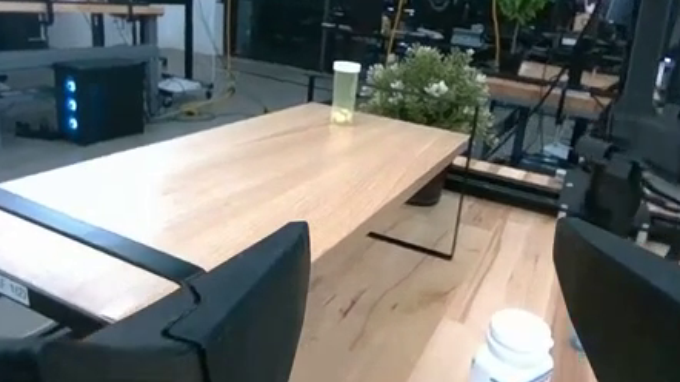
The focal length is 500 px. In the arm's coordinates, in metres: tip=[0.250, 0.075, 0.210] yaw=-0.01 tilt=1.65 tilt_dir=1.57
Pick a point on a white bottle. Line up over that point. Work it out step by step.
White bottle: at (513, 361)
Spot straight below the gripper: below the picture
Offset right in the picture ≈ 0.089 m
Offset up in the picture ≈ 0.165 m
Picture right, in the arm's axes = (cos(yaw), sin(yaw)) = (cos(-0.01), sin(-0.01)) = (1.000, -0.010)
Picture up, in the arm's axes = (-sin(yaw), cos(yaw)) = (0.010, 1.000)
Move = offset right × picture right + offset up × picture up = 0.089 × (1.000, -0.010) + 0.165 × (0.010, 1.000) = (0.091, 0.164) m
Goal = tip + move = (0.250, 0.075) + (0.091, 0.164) = (0.341, 0.239) m
Distance to move = √(0.091² + 0.164²) = 0.188 m
Lined up already (within 0.02 m)? 0.188 ≥ 0.02, so no
